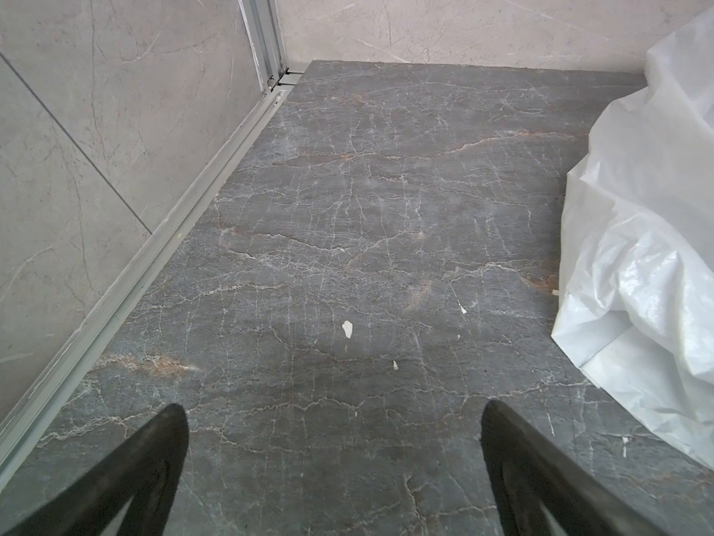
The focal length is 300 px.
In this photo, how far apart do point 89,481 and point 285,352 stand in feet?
0.399

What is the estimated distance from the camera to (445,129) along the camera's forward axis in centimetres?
28.7

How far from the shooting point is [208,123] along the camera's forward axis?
0.341 m

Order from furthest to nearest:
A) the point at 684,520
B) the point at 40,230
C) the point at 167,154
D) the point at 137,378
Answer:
the point at 167,154, the point at 40,230, the point at 137,378, the point at 684,520

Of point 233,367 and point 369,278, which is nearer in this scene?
point 233,367

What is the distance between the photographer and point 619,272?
0.150 metres

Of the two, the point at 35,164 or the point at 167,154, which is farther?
the point at 167,154

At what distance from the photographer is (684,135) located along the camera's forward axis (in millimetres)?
155

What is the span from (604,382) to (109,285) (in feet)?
1.226

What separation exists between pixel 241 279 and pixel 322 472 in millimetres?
123

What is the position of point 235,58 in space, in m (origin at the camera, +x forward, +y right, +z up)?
(0.363, -0.156, 0.251)

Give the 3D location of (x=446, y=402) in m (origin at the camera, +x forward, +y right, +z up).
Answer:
(0.163, 0.046, -0.065)

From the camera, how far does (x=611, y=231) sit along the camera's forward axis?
161mm

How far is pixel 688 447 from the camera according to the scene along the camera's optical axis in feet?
0.491

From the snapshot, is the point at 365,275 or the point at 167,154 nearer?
the point at 365,275

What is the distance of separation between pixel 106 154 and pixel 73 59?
0.215 ft

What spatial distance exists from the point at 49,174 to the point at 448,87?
0.369 meters

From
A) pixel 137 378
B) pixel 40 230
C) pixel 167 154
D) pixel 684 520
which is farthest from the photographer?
pixel 167 154

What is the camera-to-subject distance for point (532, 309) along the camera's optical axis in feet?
0.621

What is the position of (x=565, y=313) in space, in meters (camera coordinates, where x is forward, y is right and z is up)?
(0.171, 0.110, -0.022)

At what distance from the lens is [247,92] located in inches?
15.60

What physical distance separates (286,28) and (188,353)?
0.408 meters

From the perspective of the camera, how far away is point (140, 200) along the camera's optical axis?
0.910 feet
